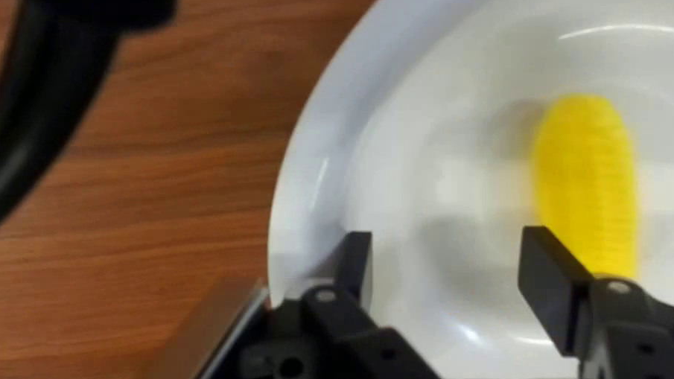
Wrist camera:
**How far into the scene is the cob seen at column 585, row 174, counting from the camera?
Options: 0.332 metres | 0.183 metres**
0.183 metres

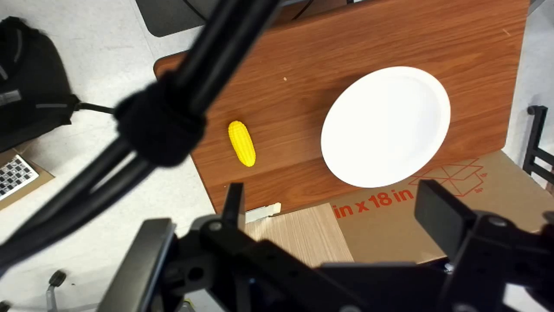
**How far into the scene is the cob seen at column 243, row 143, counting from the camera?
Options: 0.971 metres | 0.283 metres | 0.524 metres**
0.524 metres

